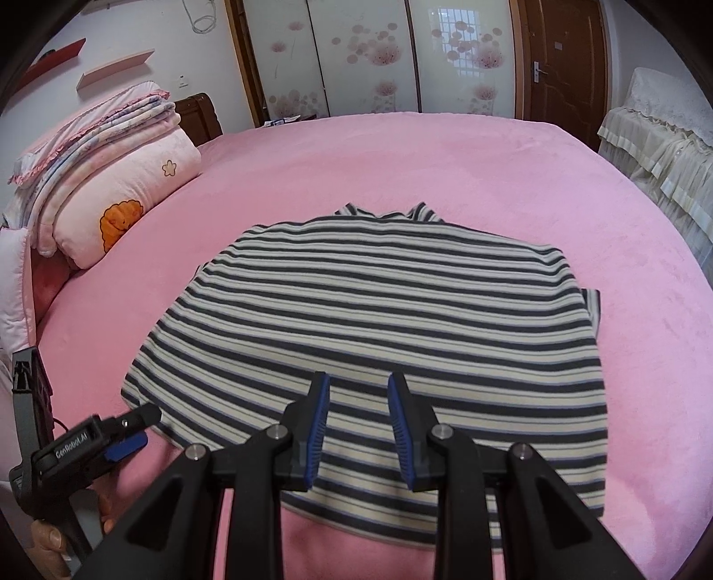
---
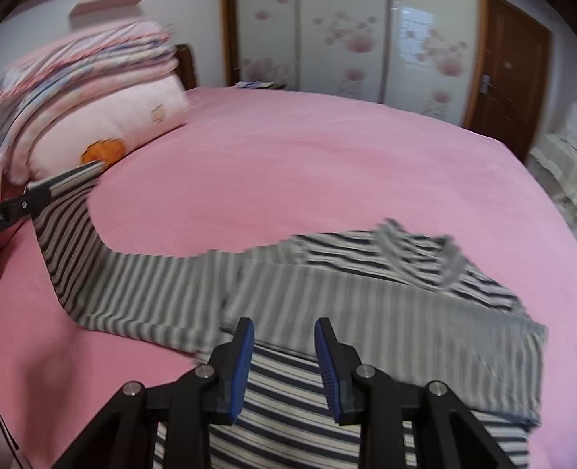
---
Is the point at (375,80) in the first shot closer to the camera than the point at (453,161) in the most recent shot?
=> no
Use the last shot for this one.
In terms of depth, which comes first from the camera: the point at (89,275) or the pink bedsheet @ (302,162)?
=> point at (89,275)
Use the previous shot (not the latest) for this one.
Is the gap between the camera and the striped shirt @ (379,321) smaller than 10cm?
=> no
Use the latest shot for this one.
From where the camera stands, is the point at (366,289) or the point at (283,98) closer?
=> point at (366,289)
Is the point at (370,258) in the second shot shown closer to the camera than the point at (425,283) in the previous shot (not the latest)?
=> no
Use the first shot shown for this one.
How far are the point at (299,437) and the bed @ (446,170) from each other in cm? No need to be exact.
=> 50
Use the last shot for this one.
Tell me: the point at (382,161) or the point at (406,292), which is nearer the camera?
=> point at (406,292)
